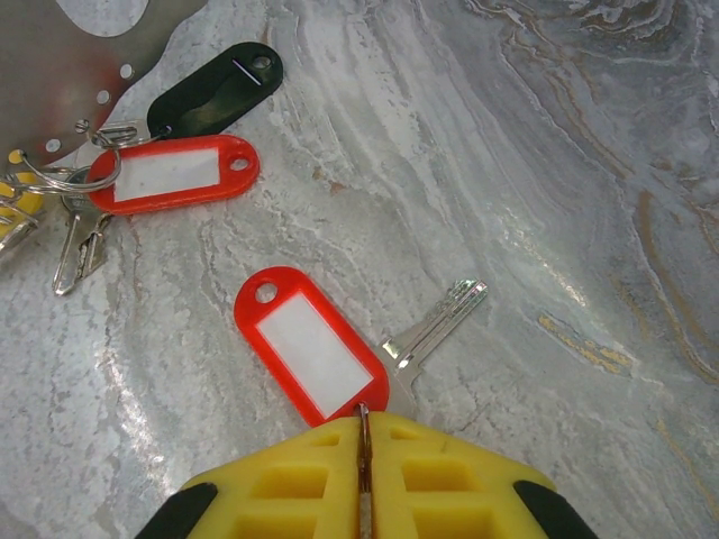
Comparing the point at (642, 265) and the point at (334, 25), the smaller distance from the camera belongs to the point at (642, 265).
The picture puts the point at (619, 65) at a depth of 14cm.
From where the picture was taken, the point at (589, 502) is about 9cm away.
The distance from the camera to the point at (346, 108) minus the distance to the point at (129, 303) comes out to 2cm.
The 3D distance between the point at (589, 502) and the point at (642, 265) comes to 6cm.
The camera sees the point at (597, 353) at a depth of 11cm.
The distance of the point at (619, 65) from the point at (334, 25) is about 10cm.
The estimated distance from the point at (597, 353) to the point at (129, 303) is 12cm.
